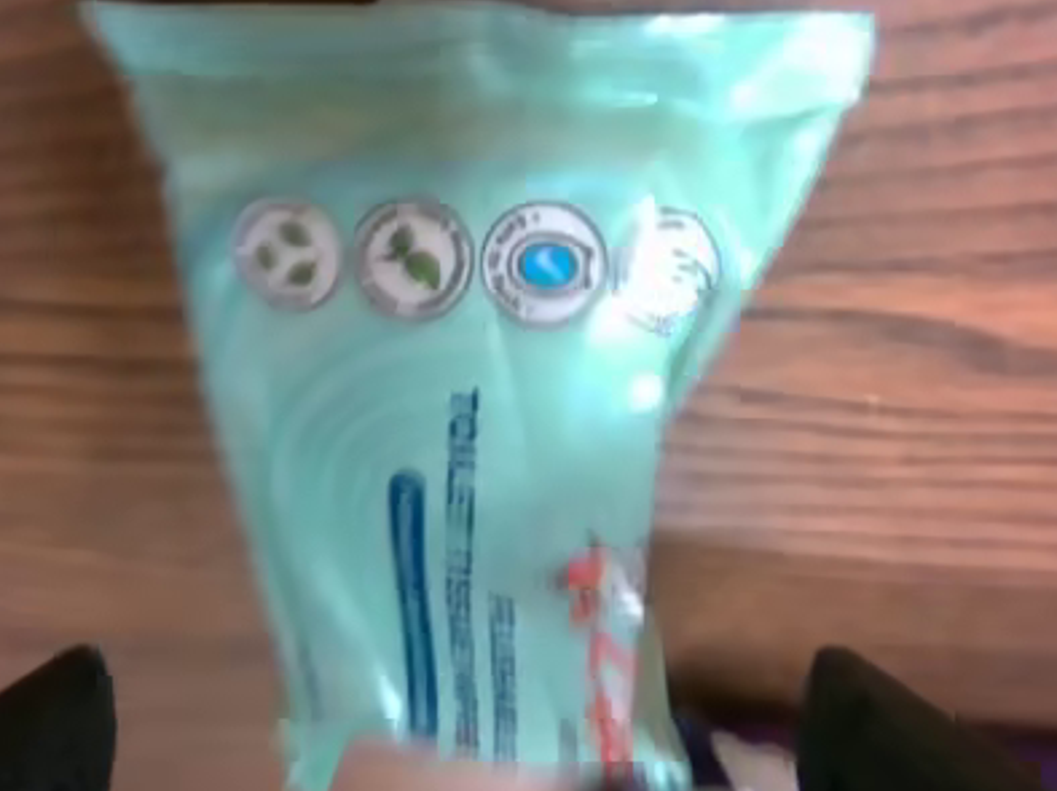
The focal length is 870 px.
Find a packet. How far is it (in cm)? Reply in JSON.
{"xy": [468, 363], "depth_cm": 10.9}
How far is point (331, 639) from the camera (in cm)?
12.9
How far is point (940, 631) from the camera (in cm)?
16.2
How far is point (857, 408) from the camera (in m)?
0.142
